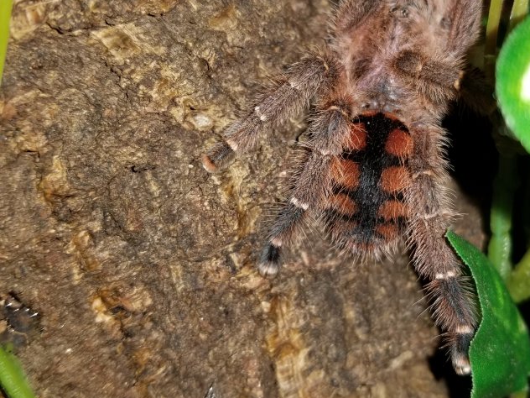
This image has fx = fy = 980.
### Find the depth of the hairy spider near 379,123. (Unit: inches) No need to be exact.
5 inches.

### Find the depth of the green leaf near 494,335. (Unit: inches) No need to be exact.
5 inches.

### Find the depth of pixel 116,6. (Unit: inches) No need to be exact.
4 inches.

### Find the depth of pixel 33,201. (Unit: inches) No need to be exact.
4 inches.

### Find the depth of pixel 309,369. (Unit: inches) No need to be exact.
5 inches.

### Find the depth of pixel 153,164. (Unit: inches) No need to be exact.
4 inches.

